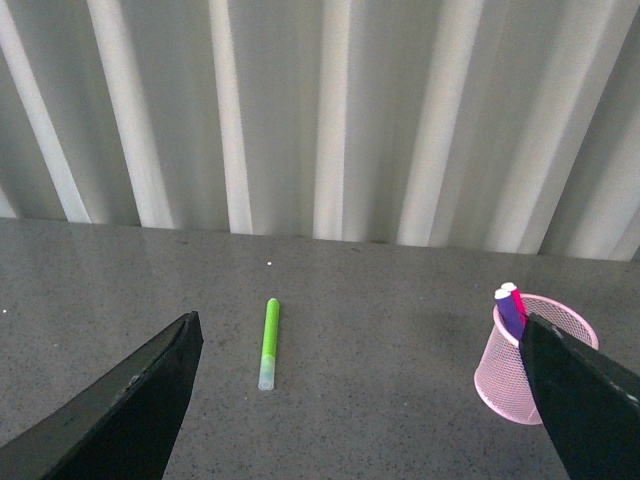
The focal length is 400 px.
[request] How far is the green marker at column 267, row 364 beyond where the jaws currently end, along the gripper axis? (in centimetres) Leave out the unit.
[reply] 23.3
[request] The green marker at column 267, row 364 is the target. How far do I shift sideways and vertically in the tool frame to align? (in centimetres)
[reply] left 6.5, down 25.8
